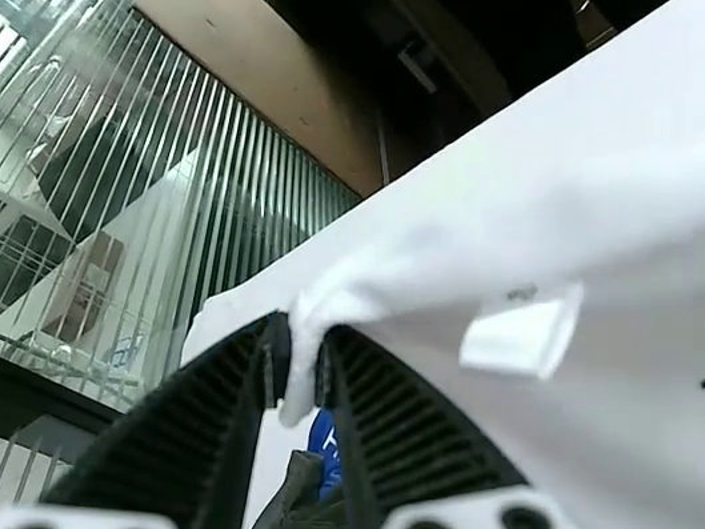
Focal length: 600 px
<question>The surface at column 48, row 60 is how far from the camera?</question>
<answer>41.2 in.</answer>
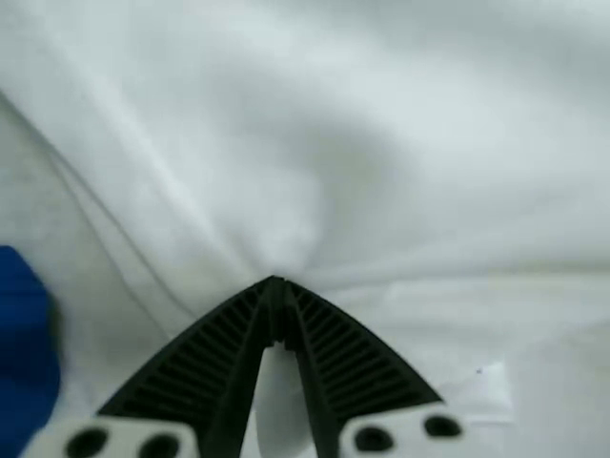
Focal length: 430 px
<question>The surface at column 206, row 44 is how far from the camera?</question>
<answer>3.9 in.</answer>
